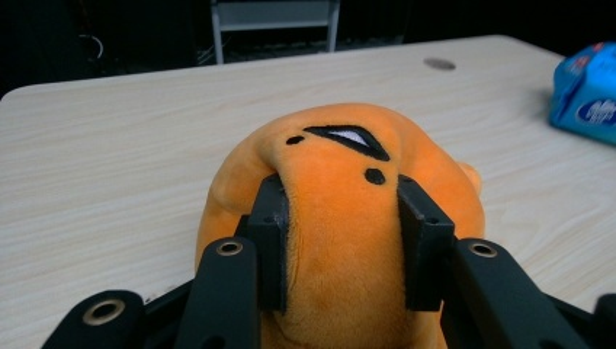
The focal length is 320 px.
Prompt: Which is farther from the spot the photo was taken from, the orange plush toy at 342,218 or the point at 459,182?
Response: The point at 459,182 is deeper.

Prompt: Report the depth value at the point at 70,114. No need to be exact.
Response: I'd estimate 32 cm.

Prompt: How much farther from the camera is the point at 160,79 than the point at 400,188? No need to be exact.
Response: Depth difference is 30 cm.

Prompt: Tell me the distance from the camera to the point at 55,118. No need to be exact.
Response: The point at 55,118 sits about 31 cm away.

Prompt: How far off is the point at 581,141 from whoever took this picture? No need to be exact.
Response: I'd say 34 cm.

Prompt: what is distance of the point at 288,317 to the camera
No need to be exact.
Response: Close to 8 cm.

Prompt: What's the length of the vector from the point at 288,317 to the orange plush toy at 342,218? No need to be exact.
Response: Approximately 3 cm.

